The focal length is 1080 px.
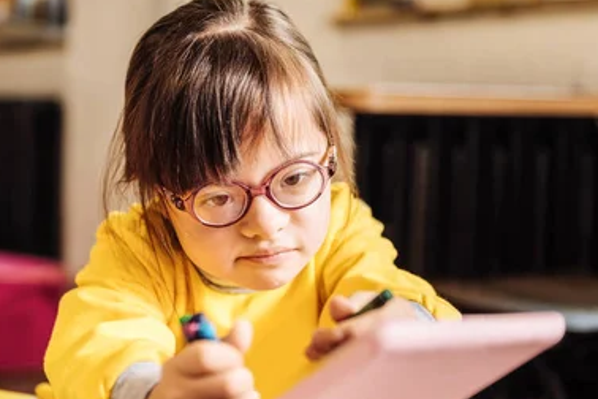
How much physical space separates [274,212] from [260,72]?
10 centimetres

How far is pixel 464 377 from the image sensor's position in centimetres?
55

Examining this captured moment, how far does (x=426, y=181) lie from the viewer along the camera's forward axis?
6.39 ft

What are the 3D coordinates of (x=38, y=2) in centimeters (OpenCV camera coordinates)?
(-98, -74, 403)

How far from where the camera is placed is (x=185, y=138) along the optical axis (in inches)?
30.1

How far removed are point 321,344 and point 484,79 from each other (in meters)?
1.79

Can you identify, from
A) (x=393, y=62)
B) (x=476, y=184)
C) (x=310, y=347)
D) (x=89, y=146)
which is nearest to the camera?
(x=310, y=347)

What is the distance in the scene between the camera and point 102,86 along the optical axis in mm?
3530

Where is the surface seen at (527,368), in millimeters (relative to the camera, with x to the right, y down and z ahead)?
(379, 280, 1802)

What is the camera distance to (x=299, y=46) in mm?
835

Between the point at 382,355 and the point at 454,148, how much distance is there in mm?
1579

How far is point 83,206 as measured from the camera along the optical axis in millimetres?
3606

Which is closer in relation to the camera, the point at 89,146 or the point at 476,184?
the point at 476,184

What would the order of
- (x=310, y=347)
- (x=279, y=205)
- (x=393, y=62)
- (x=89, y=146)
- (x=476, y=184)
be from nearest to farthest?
(x=310, y=347)
(x=279, y=205)
(x=476, y=184)
(x=393, y=62)
(x=89, y=146)

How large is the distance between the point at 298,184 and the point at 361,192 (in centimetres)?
110

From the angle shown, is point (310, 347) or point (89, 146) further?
point (89, 146)

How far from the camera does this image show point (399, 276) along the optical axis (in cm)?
89

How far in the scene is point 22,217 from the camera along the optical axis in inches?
156

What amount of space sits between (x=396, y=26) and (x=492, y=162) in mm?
595

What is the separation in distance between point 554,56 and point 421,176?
51 centimetres

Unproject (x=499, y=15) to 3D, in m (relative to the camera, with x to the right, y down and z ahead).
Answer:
(0.42, -0.39, 2.34)

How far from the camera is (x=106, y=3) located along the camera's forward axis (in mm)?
3509

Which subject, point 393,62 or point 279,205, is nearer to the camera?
point 279,205
